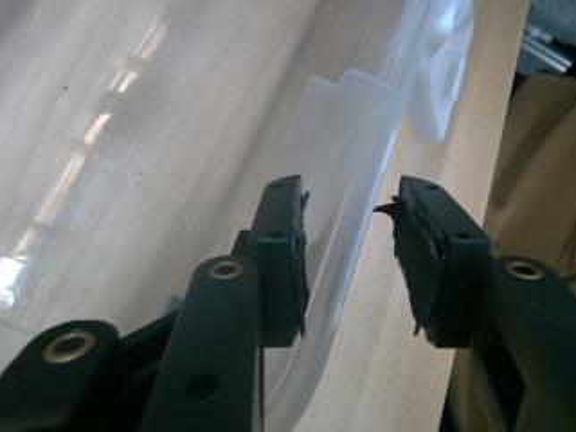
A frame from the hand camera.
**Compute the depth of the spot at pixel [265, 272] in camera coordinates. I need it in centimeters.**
about 7.5 cm

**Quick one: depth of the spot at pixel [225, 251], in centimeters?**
about 17.9 cm

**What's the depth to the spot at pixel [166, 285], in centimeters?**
about 17.1 cm

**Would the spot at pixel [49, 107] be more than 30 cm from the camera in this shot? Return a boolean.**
false

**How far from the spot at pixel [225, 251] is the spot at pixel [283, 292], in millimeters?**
about 106 mm

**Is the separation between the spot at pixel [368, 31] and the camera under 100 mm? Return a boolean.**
false

